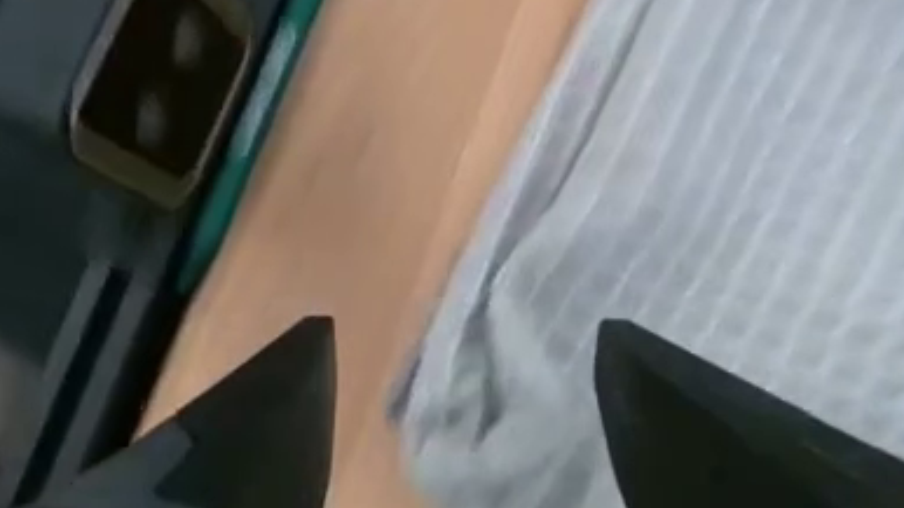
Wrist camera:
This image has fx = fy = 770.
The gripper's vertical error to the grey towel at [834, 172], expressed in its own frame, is 1.1 cm up.
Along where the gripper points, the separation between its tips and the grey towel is 6.0 cm.
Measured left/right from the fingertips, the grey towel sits 7.9 cm to the right.
